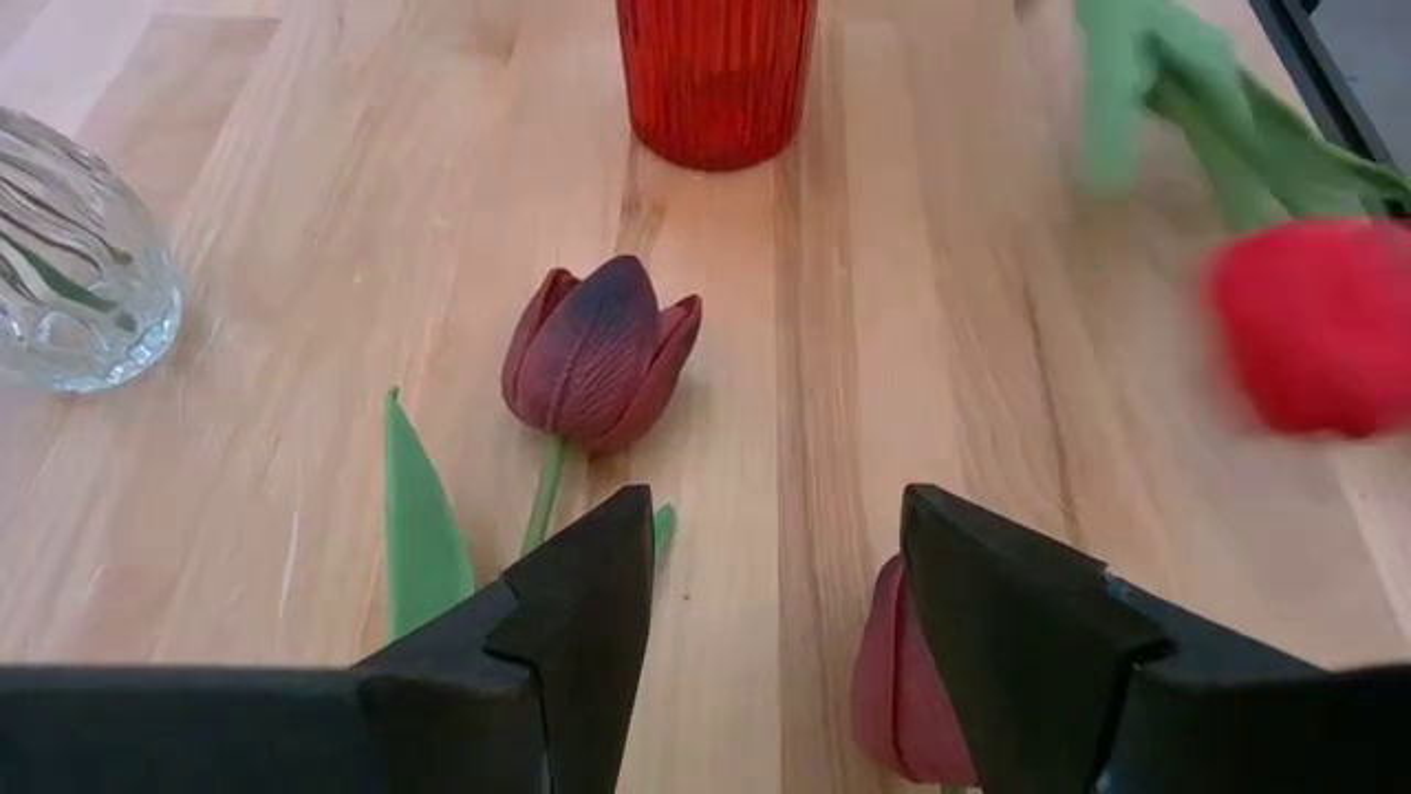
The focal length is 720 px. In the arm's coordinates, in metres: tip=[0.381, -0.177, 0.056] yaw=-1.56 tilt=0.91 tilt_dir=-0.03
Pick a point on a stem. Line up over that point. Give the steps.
Stem: at (552, 470)
Spot straight below the gripper: (744, 634)
Offset right in the picture ≈ -0.049 m
Offset up in the picture ≈ 0.040 m
Picture right, in the arm's axes = (cos(yaw), sin(yaw)) = (cos(-1.56), sin(-1.56)) = (0.011, -1.000)
Picture up, in the arm's axes = (-sin(yaw), cos(yaw)) = (1.000, 0.011)
Move = offset right × picture right + offset up × picture up = -0.049 × (0.011, -1.000) + 0.040 × (1.000, 0.011) = (0.039, 0.049) m
Target = tip + move = (0.381, -0.177) + (0.039, 0.049) = (0.420, -0.128) m
Distance to move = √(0.039² + 0.049²) = 0.063 m
Lined up already (within 0.02 m)? 0.063 ≥ 0.02, so no
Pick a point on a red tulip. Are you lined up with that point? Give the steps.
Red tulip: at (600, 351)
Spot straight below the gripper: (744, 634)
Offset right in the picture ≈ -0.034 m
Offset up in the picture ≈ 0.055 m
Picture right, in the arm's axes = (cos(yaw), sin(yaw)) = (cos(-1.56), sin(-1.56)) = (0.011, -1.000)
Picture up, in the arm's axes = (-sin(yaw), cos(yaw)) = (1.000, 0.011)
Move = offset right × picture right + offset up × picture up = -0.034 × (0.011, -1.000) + 0.055 × (1.000, 0.011) = (0.055, 0.035) m
Target = tip + move = (0.381, -0.177) + (0.055, 0.035) = (0.436, -0.142) m
Distance to move = √(0.055² + 0.035²) = 0.065 m
Lined up (within 0.02 m)? 0.065 ≥ 0.02, so no
